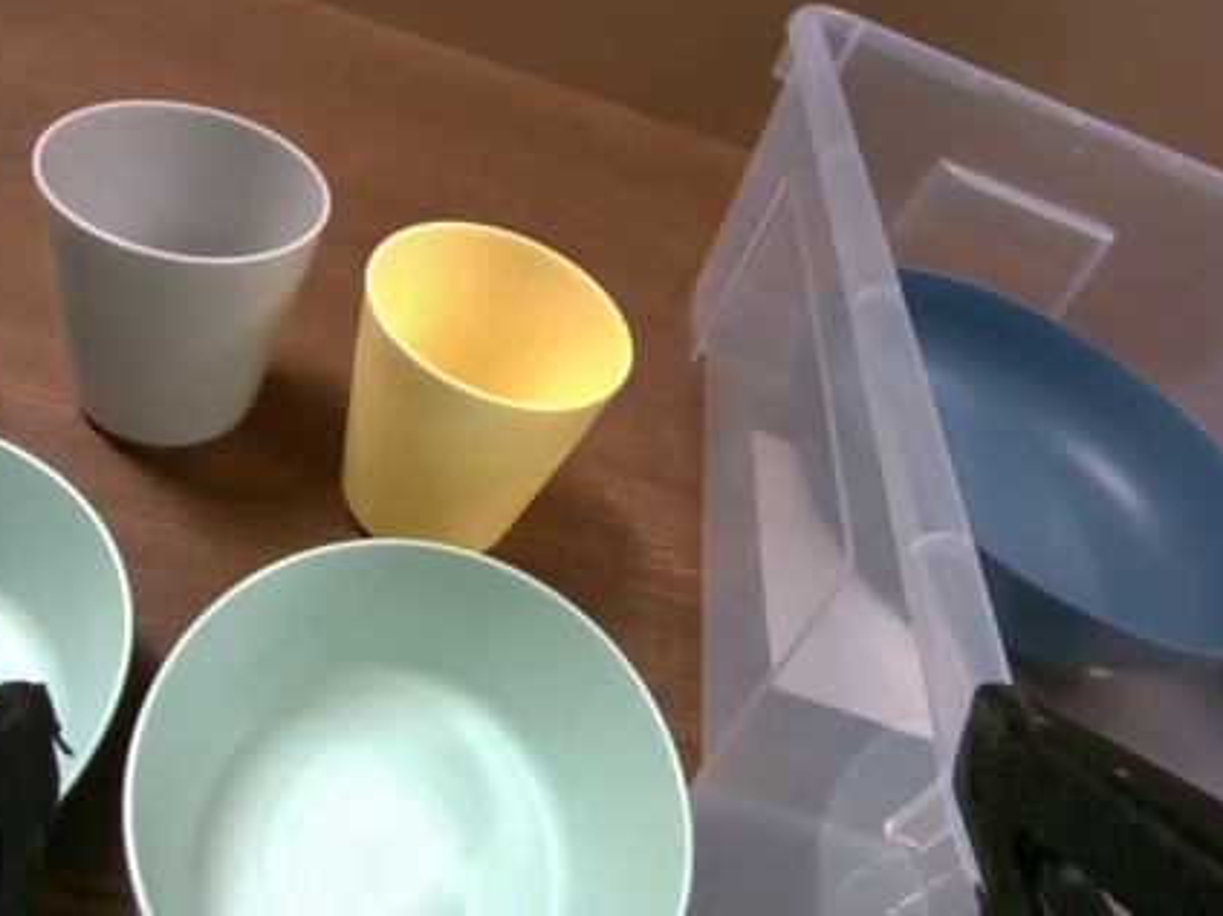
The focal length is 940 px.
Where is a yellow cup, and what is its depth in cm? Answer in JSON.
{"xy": [495, 348], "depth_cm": 30.2}
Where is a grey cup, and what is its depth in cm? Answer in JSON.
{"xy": [186, 203], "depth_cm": 29.5}
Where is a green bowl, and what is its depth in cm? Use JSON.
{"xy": [406, 761], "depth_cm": 24.3}
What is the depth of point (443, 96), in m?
0.526
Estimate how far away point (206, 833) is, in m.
0.213
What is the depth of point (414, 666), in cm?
25.3
